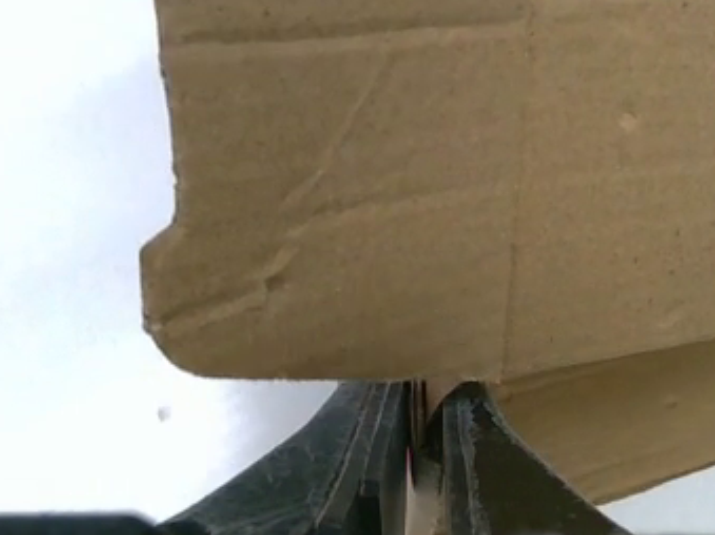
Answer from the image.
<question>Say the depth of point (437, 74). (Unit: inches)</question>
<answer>3.9</answer>
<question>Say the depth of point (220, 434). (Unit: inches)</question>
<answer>10.4</answer>
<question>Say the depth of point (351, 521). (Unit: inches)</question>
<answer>3.0</answer>
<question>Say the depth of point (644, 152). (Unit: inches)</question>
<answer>4.4</answer>
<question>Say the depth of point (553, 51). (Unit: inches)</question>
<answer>4.0</answer>
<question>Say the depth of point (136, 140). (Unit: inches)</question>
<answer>11.2</answer>
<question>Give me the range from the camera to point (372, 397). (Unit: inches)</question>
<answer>4.7</answer>
